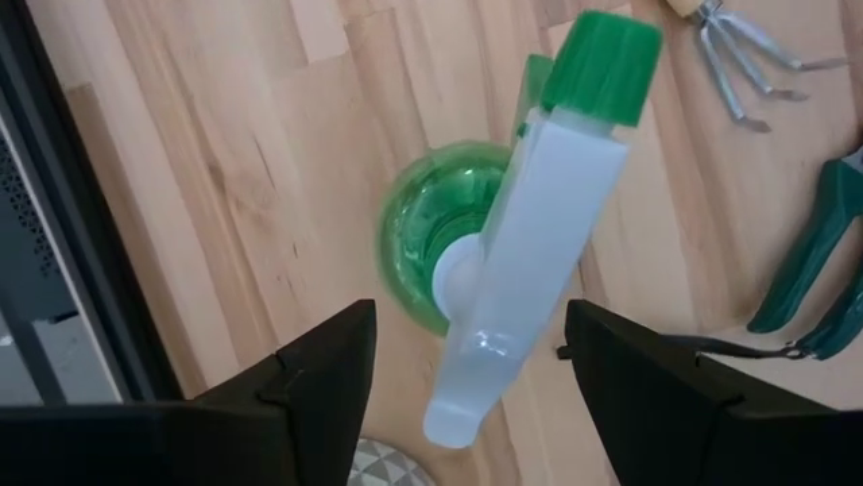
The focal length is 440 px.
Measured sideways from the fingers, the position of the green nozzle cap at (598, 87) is 0.5 in to the right.
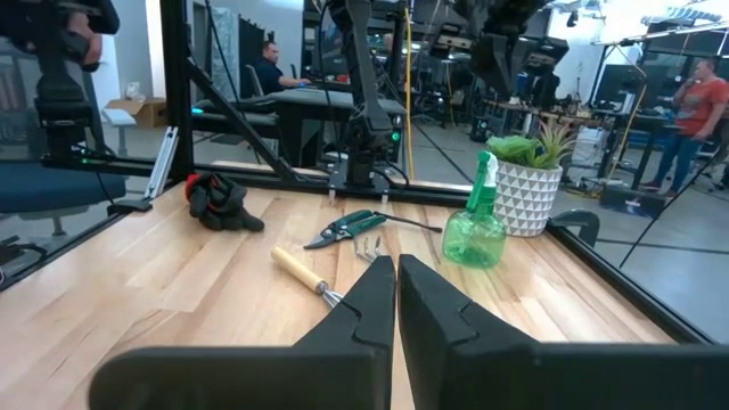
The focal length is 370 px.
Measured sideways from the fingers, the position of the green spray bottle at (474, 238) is 5.7 in to the right.
